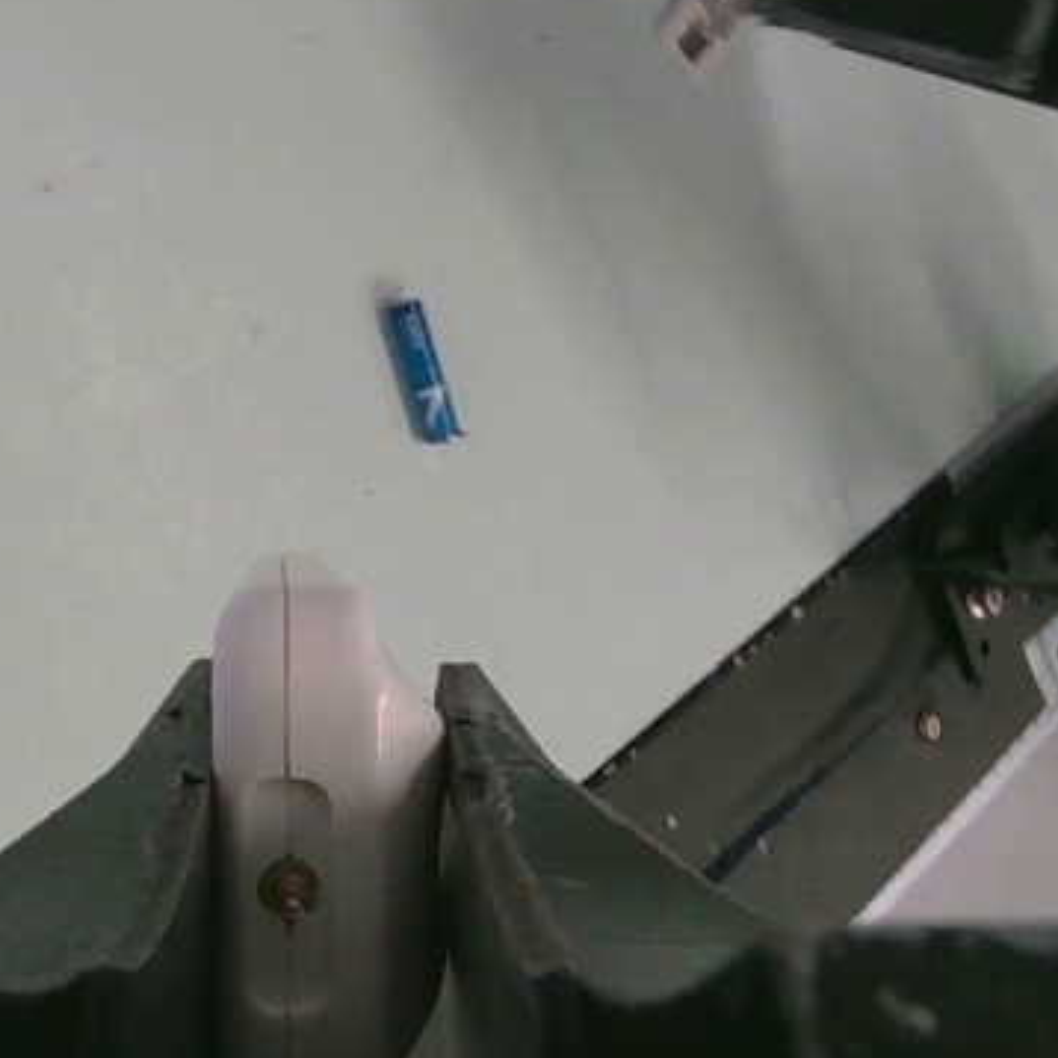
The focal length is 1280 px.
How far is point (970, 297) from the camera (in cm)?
50.8
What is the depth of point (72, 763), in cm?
32.9
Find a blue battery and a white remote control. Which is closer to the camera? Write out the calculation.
Blue battery: pixel (418, 364), depth ~ 37.2 cm
White remote control: pixel (297, 882), depth ~ 10.4 cm
Depths: 10.4 < 37.2
Closer to the camera: white remote control
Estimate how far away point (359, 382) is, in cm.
36.9
